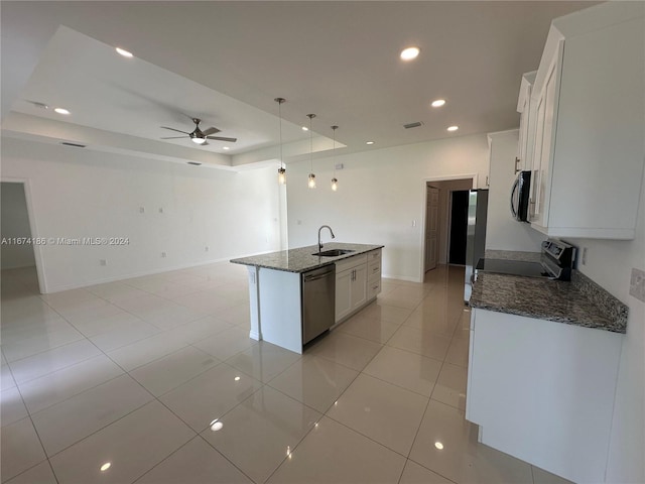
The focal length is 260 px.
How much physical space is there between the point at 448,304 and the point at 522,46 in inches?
129

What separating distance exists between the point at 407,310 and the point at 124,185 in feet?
21.0

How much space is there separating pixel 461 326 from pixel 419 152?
130 inches

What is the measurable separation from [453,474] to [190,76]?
144 inches

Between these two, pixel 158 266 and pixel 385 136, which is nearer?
pixel 385 136

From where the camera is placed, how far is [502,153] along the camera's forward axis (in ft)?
11.1

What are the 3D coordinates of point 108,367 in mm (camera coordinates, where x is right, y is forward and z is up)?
(-2079, 2529, -1218)

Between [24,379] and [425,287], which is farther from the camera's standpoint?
[425,287]

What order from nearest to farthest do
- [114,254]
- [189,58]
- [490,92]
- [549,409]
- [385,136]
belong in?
[549,409], [189,58], [490,92], [385,136], [114,254]

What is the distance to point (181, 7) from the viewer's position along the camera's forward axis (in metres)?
1.66

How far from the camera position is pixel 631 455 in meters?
1.12

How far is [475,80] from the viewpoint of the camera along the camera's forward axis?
2633mm

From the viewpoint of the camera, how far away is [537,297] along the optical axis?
5.39 feet

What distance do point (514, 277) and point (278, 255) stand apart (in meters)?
2.42

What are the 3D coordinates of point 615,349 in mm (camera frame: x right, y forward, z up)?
(1442, 1283, -529)

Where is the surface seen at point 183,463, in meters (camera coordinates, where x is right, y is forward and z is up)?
(-0.82, 1.54, -1.31)

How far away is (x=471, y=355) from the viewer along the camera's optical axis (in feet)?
5.31

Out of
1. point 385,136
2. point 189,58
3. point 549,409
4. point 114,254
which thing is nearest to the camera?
point 549,409

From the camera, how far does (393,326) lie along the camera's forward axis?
11.0ft

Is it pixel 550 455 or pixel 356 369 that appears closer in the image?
pixel 550 455

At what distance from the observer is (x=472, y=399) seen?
5.36 ft

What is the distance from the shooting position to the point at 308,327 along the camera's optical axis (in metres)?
2.80

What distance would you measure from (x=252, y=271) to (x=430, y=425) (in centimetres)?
217
